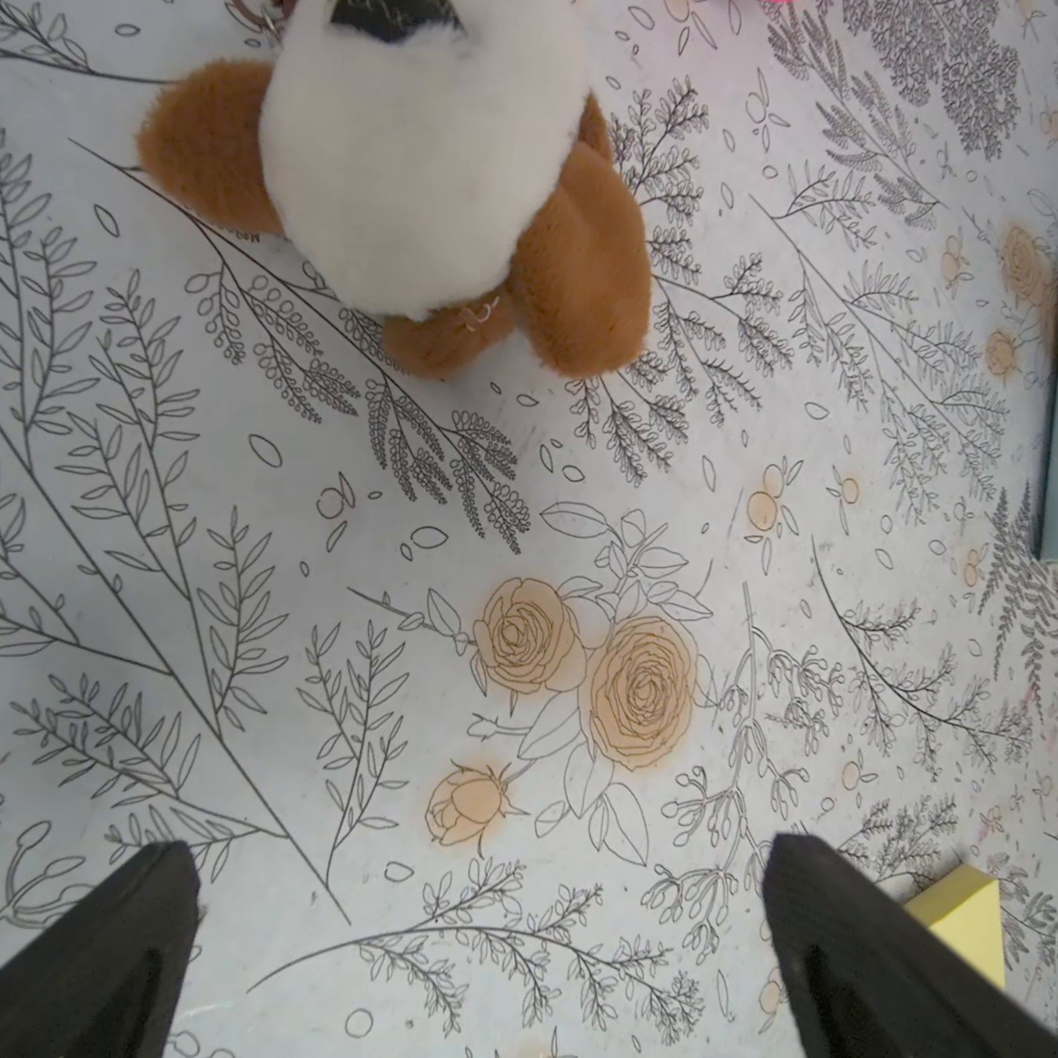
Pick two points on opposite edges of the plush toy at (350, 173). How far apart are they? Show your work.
Physical size ≈ 9.0 cm
Opposite edges: (150, 173), (616, 173)
Size in pixels = 616 − 150 = 466 px
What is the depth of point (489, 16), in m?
0.106
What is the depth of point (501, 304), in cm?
12.4
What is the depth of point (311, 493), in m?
0.130
